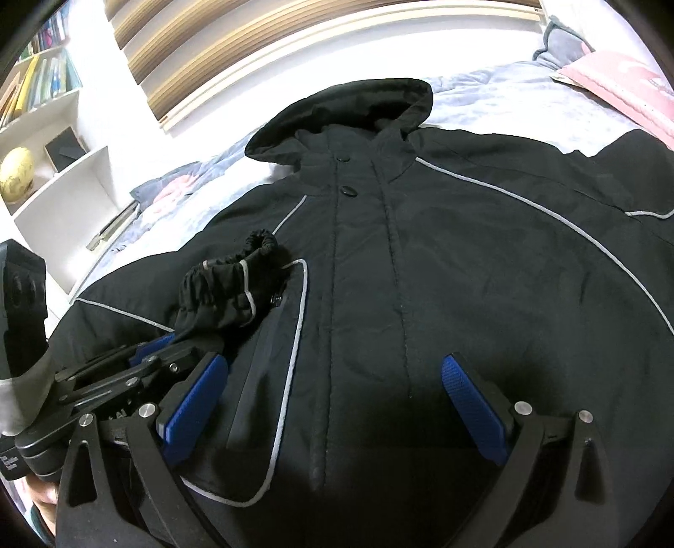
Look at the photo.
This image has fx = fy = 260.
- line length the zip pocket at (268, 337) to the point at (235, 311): 26mm
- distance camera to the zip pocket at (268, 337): 150mm
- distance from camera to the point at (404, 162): 212mm
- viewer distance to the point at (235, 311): 147mm
